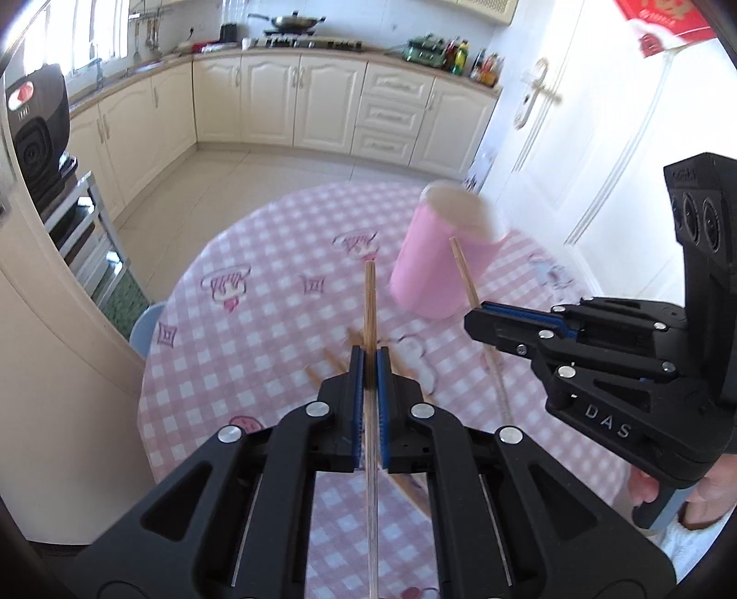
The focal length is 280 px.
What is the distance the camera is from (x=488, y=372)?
247 mm

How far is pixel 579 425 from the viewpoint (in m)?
0.066

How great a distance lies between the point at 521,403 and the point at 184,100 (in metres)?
2.213

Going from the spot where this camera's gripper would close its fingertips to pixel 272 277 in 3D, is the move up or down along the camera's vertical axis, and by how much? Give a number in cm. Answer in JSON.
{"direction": "up", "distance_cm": 4.1}

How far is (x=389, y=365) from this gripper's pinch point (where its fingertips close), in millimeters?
26

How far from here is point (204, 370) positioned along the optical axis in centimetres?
19.8

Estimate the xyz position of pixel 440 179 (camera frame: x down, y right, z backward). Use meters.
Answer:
(-0.731, 0.483, -1.854)

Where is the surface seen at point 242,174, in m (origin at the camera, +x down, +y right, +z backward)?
(-0.680, -0.798, -1.557)

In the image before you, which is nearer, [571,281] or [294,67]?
[571,281]

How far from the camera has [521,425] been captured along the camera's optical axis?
216mm

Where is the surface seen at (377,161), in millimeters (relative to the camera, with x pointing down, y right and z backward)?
(-830, 48, -1801)

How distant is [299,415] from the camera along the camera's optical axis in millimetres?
76

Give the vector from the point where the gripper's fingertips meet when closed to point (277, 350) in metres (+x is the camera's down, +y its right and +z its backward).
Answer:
(0.021, -0.078, -0.095)

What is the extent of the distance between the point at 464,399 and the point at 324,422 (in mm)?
190

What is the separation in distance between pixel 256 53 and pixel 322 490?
1986 mm

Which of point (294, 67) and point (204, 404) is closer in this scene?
point (204, 404)

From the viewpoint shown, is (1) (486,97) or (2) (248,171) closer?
(1) (486,97)

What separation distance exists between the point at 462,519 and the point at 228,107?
215.4 cm

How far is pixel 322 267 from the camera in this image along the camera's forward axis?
292 millimetres

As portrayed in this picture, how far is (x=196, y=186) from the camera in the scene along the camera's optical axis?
1.425m

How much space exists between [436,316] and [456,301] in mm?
26

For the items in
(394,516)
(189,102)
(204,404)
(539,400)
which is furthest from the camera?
(189,102)

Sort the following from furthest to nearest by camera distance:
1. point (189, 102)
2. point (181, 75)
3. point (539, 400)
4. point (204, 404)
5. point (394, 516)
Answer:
point (189, 102) → point (181, 75) → point (539, 400) → point (204, 404) → point (394, 516)

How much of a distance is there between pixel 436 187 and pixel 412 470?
0.716ft

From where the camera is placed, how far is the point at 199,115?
4.941 feet

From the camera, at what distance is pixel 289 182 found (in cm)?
157.3

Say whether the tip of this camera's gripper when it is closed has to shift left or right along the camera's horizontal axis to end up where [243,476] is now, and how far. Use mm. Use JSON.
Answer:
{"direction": "left", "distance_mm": 33}
